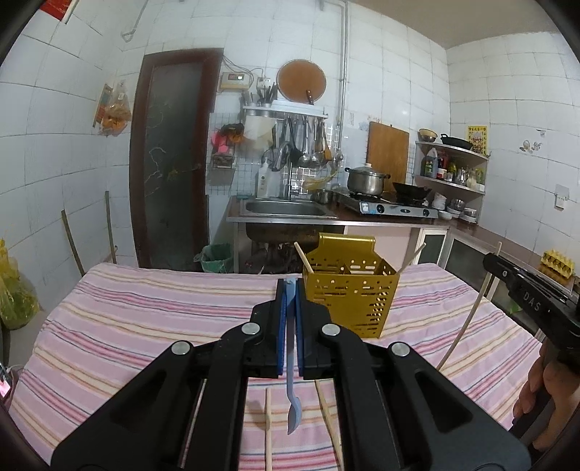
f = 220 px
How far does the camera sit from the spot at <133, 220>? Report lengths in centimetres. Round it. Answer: ~147 cm.
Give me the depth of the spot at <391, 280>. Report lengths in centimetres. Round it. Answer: ~32 cm.
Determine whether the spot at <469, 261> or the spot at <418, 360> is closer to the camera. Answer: The spot at <418, 360>.
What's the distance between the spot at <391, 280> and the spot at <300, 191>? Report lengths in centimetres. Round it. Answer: ~131 cm.
